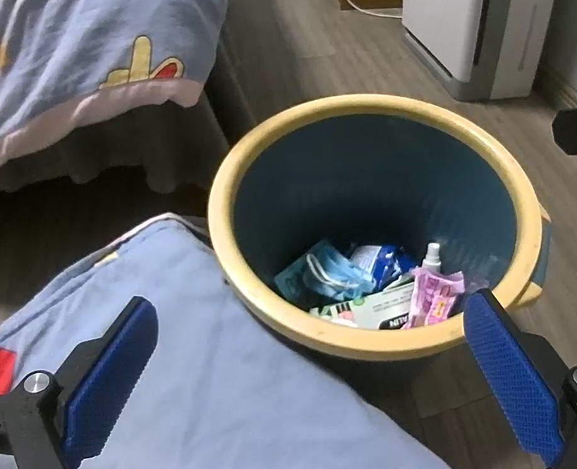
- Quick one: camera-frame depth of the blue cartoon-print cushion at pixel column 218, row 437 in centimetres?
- 21.3 cm or so.
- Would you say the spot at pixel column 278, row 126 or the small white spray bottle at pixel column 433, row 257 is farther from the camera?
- the small white spray bottle at pixel column 433, row 257
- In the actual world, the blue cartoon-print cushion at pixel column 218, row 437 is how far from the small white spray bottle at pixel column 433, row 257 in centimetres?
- That's roughly 31.8 cm.
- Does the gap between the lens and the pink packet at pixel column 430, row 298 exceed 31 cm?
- Yes.
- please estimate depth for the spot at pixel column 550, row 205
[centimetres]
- Approximately 59.4 cm.
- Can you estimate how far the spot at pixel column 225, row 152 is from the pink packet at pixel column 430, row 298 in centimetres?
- Around 31.1 cm.
